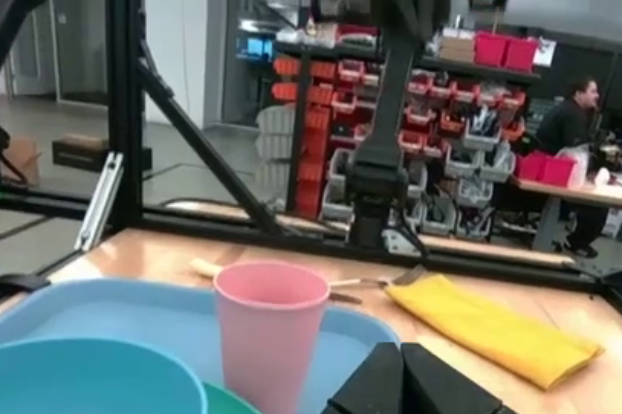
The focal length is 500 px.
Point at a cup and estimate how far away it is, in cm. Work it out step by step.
Location: (269, 330)
Opposite edges: (221, 327), (312, 352)
Span in pixels = sqrt((312 - 221)^2 + (352 - 327)^2) = 94 px
Real span ≈ 6.5 cm
Distance = focal length * real span / span in pixels = 500 * 6.5 / 94 = 34.6 cm
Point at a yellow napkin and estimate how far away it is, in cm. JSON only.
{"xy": [544, 353], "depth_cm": 52.0}
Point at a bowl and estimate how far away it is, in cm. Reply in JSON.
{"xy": [37, 405], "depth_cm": 28.1}
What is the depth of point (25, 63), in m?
4.50
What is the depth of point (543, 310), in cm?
66.0
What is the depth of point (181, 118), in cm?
67.6
